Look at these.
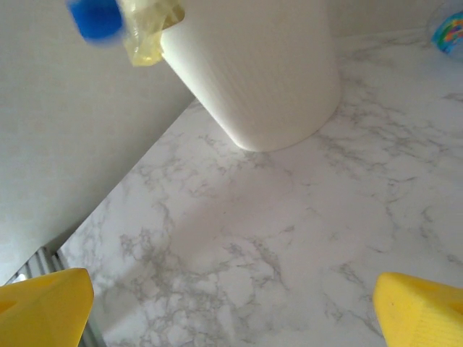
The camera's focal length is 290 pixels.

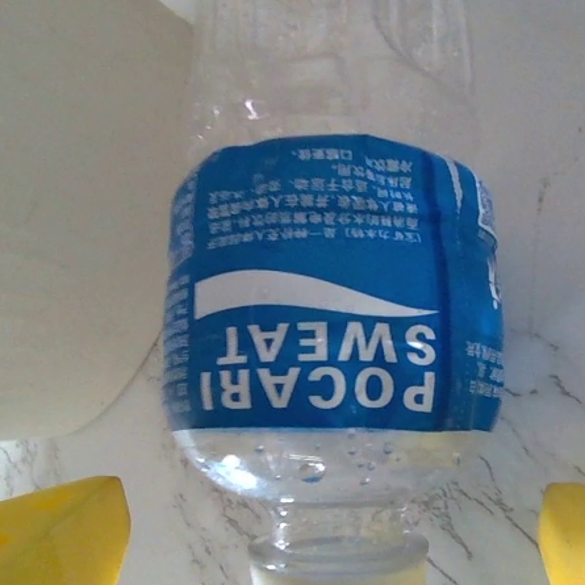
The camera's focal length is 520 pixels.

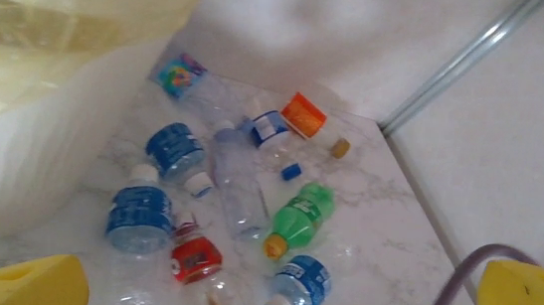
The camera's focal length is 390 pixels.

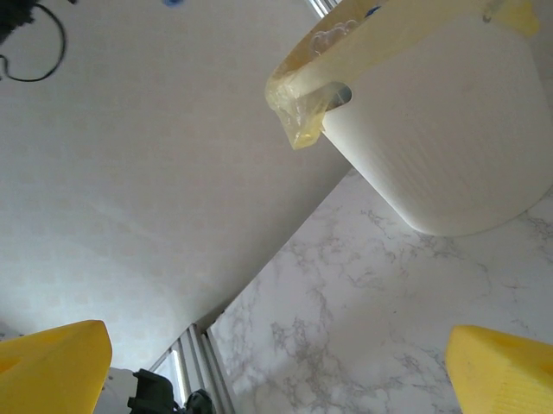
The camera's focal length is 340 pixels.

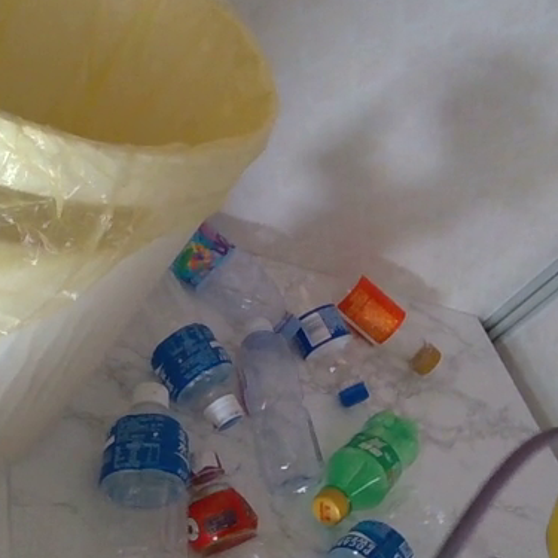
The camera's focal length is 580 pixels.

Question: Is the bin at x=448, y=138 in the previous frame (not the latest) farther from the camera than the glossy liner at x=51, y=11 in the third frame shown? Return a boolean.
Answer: true

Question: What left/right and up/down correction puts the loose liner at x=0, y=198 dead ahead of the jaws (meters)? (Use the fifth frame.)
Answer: 0.086 left; 0.015 up

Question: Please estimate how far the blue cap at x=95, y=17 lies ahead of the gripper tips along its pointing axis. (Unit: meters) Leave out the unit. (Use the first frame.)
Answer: 0.124

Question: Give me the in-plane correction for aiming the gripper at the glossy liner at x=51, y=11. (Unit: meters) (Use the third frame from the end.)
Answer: 0.106 left; 0.044 up

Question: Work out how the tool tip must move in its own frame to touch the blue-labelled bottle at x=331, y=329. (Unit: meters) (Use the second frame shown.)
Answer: 0.000 left; 0.039 up; 0.005 back

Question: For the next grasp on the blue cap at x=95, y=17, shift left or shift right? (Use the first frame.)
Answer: left

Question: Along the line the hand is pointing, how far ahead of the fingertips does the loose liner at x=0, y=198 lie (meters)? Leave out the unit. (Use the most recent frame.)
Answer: 0.120

